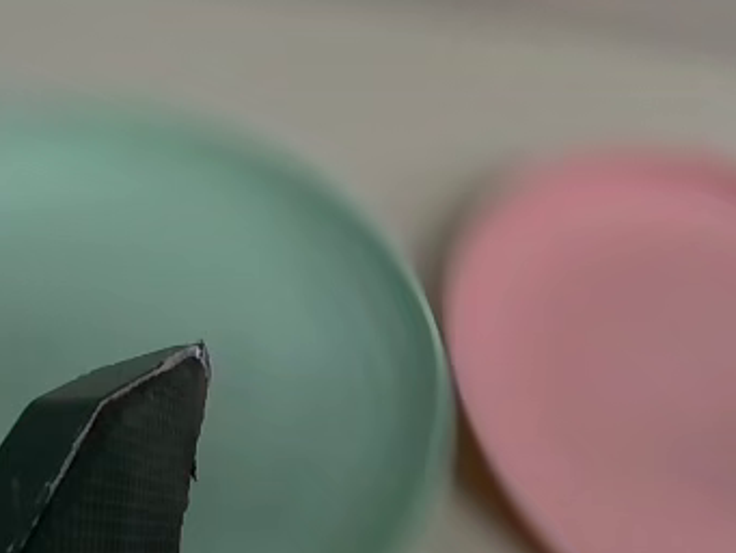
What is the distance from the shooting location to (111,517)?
0.250ft

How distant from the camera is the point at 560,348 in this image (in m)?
0.260

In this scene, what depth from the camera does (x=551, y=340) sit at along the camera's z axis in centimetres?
26.1

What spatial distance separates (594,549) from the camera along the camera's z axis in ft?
0.701

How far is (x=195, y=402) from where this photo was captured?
0.331ft

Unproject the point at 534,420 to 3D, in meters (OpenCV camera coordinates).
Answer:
(0.047, 0.041, 0.239)

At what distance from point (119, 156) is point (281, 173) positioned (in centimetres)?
5.1

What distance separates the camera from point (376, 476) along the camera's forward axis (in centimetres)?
21.2

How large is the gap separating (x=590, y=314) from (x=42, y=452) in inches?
8.83

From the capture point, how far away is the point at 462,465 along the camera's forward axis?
226 mm

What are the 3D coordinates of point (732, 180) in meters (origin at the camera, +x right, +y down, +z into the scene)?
(0.143, -0.038, 0.330)

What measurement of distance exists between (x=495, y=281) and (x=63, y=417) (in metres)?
0.209

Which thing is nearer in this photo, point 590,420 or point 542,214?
point 590,420

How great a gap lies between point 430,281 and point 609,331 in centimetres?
5.9

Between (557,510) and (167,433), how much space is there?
0.502 ft

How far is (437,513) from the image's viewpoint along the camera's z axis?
21.4 cm

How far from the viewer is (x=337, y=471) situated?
0.214m

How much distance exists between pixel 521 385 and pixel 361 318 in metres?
0.050

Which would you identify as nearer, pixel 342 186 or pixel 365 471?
pixel 365 471

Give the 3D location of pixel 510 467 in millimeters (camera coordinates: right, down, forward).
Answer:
(38, 51, 224)
